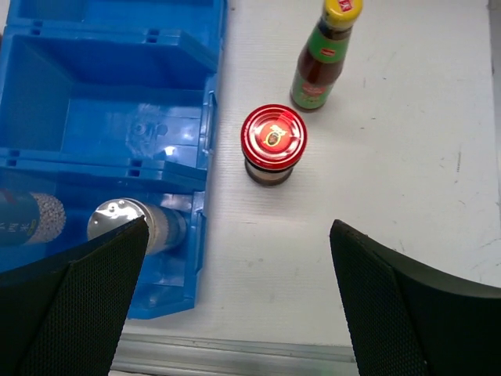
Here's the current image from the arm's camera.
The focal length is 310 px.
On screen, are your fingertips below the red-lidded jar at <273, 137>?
Yep.

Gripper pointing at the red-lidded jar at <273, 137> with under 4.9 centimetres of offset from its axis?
Nope

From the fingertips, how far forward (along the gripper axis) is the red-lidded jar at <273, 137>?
Still 0.15 metres.

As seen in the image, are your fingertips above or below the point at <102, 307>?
In the image, the fingertips are above the point at <102, 307>.

